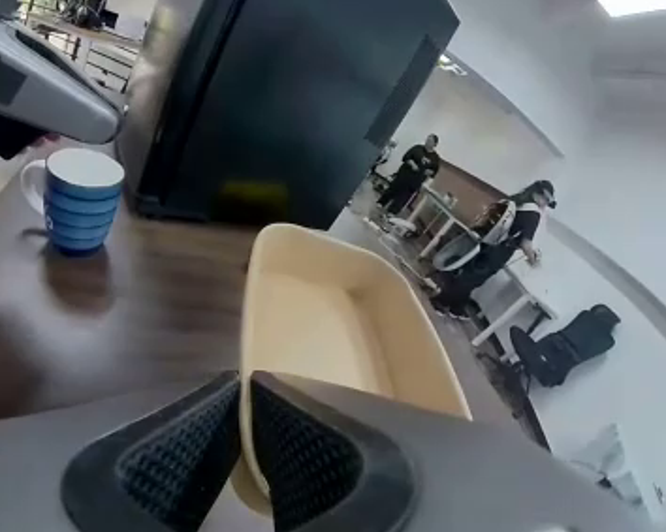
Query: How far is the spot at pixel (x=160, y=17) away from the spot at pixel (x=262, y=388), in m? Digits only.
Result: 0.522
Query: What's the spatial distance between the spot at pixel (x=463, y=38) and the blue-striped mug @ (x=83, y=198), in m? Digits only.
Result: 3.590
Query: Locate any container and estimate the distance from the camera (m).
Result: (x=333, y=324), 0.196m
